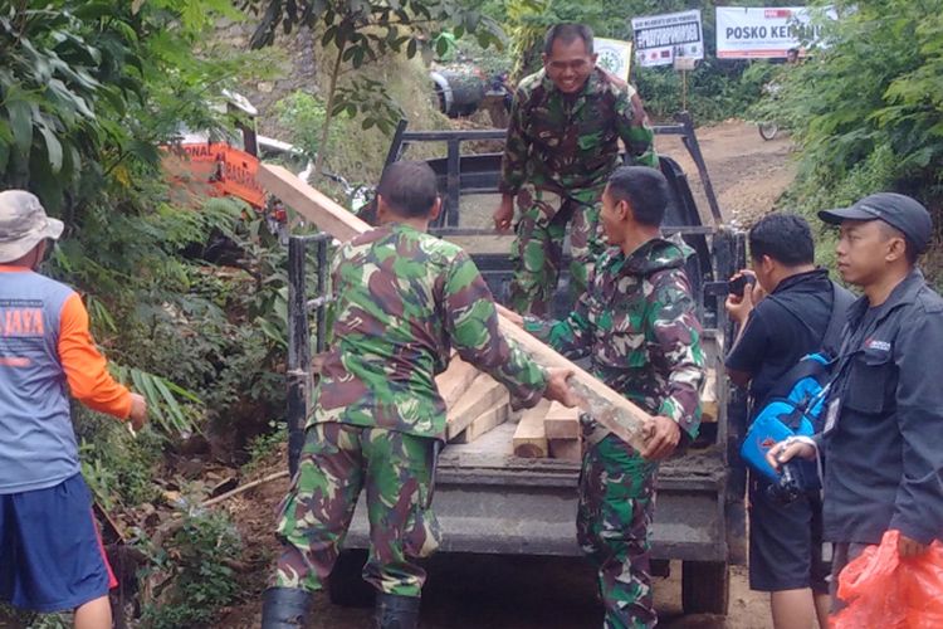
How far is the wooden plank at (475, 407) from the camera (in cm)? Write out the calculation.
Edge pixels: (447, 435), (508, 393)
Physical span ≈ 32.1 cm
Span in pixels = √((508 - 447)² + (435 - 393)²) = 74 px
Focal length ≈ 1270 px
Depth = focal length · physical span / span in pixels = 1270 · 32.1 / 74 = 550.9 cm
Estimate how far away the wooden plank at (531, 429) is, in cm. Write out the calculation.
Edge pixels: (543, 400), (540, 458)
Physical span ≈ 22.7 cm
Span in pixels = √((543 - 540)² + (458 - 400)²) = 58 px
Depth = focal length · physical span / span in pixels = 1270 · 22.7 / 58 = 497.1 cm
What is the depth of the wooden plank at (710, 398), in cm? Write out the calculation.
Edge pixels: (709, 368), (710, 422)
Physical span ≈ 21.5 cm
Span in pixels = √((710 - 709)² + (422 - 368)²) = 54 px
Depth = focal length · physical span / span in pixels = 1270 · 21.5 / 54 = 505.6 cm
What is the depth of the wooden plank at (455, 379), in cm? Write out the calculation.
Edge pixels: (479, 371), (447, 409)
Physical span ≈ 21.7 cm
Span in pixels = √((479 - 447)² + (409 - 371)²) = 50 px
Depth = focal length · physical span / span in pixels = 1270 · 21.7 / 50 = 551.2 cm
